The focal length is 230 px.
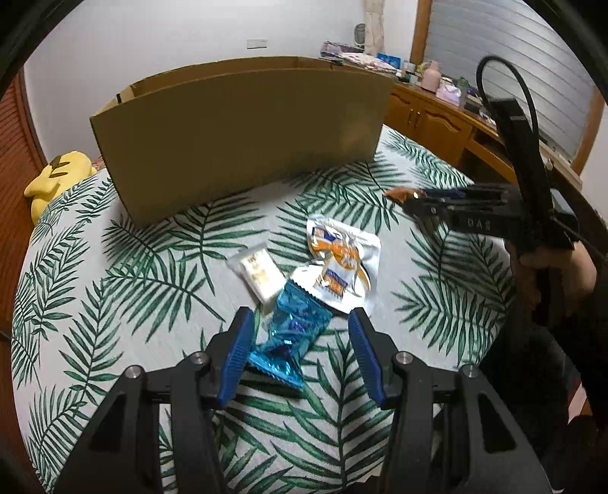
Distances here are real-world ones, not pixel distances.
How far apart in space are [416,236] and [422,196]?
55 millimetres

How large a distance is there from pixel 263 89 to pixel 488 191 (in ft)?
0.768

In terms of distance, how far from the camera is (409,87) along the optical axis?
1.160m

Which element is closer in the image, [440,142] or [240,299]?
[240,299]

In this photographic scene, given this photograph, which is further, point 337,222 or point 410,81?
point 410,81

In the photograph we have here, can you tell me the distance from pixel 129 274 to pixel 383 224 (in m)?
0.237

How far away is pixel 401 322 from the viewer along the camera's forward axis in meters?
0.151

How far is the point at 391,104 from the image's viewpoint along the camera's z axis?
1.281 m

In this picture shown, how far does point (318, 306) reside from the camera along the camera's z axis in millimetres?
147

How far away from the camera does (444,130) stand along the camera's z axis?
1.045 m

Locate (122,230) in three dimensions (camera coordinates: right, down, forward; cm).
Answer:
(-18.7, -2.2, 18.8)

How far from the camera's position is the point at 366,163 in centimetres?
28.8

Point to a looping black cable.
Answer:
(530,101)

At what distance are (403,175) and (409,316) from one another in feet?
0.680

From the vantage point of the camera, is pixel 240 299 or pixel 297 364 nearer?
pixel 297 364

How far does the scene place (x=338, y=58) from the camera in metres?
1.442

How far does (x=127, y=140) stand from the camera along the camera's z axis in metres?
0.125

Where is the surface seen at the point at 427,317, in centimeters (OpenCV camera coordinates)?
(9.4, 4.9, 15.4)
